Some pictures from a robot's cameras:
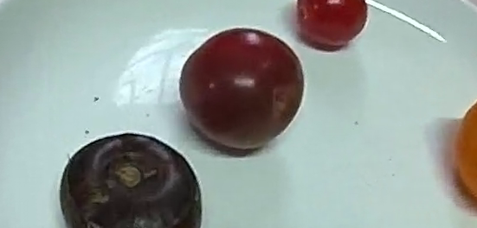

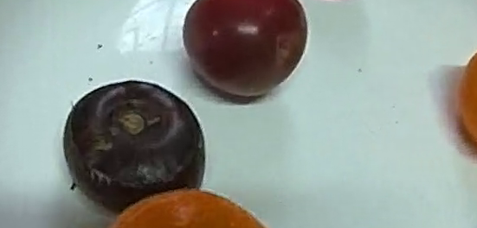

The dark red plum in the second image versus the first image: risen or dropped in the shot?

risen

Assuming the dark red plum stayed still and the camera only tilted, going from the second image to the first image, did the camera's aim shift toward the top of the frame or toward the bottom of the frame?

toward the top of the frame

